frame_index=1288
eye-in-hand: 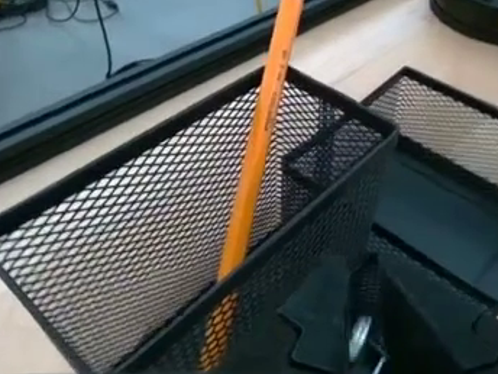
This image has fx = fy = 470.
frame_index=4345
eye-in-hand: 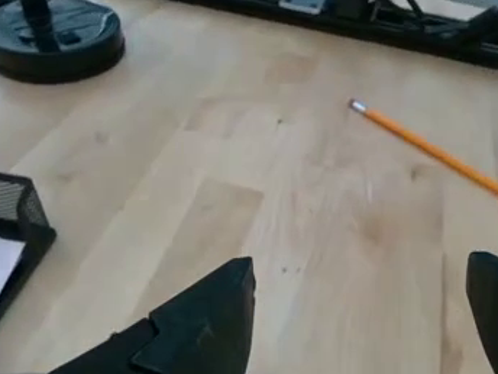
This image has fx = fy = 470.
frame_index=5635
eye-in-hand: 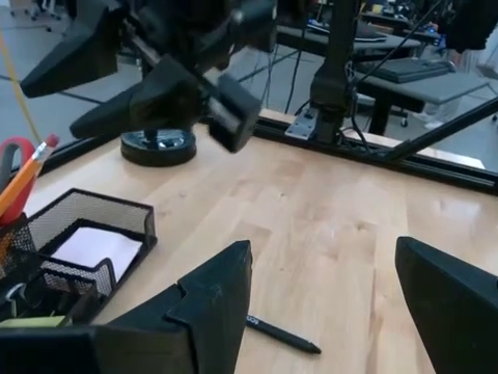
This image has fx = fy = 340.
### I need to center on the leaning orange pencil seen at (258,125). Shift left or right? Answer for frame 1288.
left

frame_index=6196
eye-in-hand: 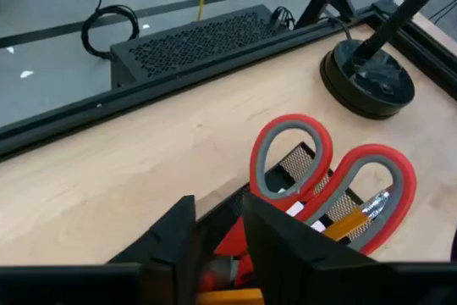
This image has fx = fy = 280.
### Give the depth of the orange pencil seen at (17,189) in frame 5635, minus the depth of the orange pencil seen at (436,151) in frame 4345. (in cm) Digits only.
-16.5

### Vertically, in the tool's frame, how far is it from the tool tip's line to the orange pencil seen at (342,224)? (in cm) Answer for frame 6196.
2.0 down

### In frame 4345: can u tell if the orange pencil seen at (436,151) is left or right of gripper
right

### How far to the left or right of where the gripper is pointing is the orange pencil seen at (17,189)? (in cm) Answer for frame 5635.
22.3 to the left

